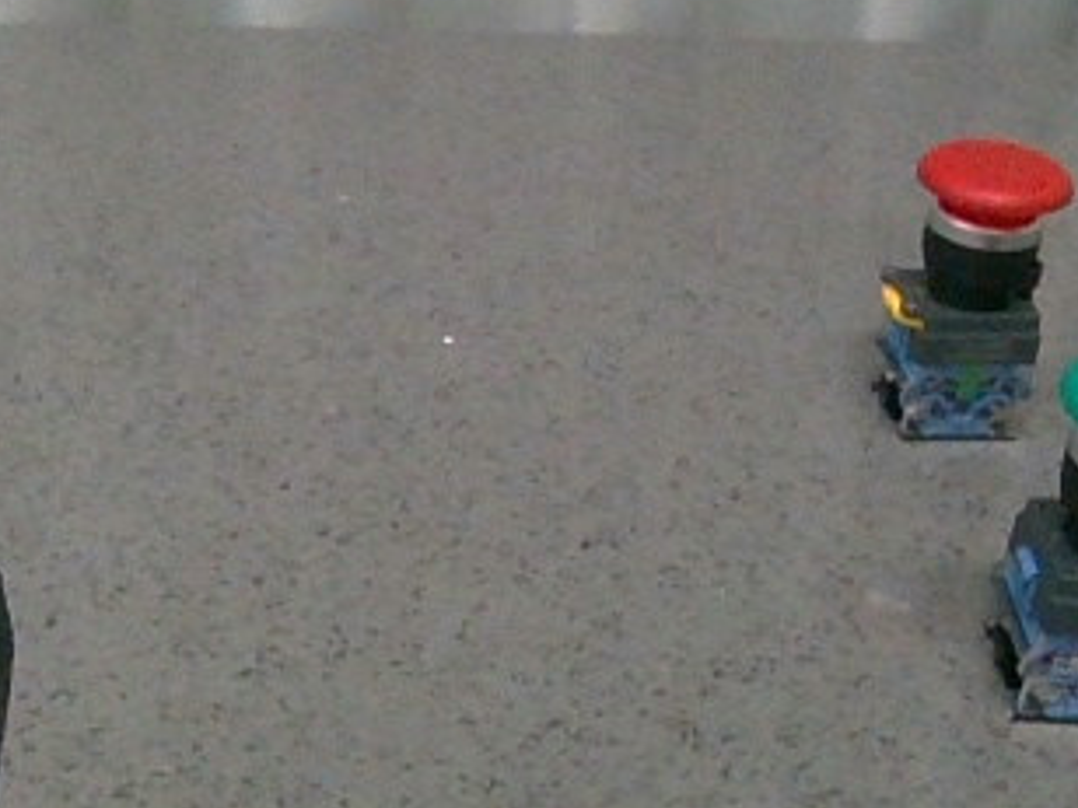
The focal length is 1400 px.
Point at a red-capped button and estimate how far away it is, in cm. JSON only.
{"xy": [988, 183], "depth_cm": 34.8}
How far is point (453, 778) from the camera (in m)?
0.279
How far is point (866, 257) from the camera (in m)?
0.474
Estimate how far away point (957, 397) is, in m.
0.376
